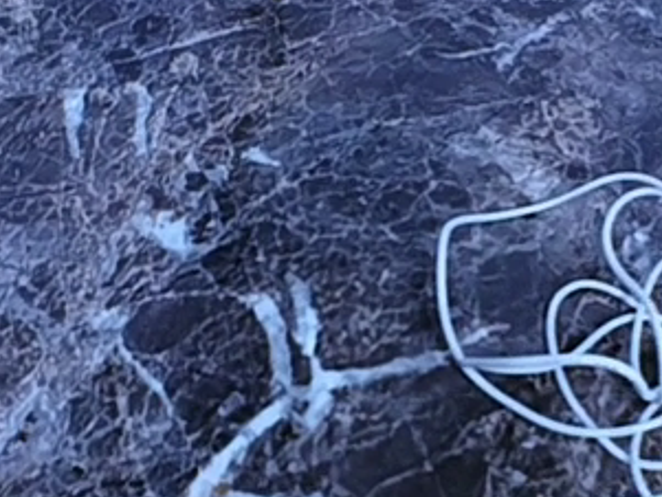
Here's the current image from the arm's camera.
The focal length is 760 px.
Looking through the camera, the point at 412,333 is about 16 centimeters away.
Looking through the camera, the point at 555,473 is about 15 centimeters away.
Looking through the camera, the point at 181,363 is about 15 centimeters away.
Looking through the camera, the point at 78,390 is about 14 centimeters away.
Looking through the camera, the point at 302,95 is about 20 centimeters away.
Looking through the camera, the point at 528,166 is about 20 centimeters away.
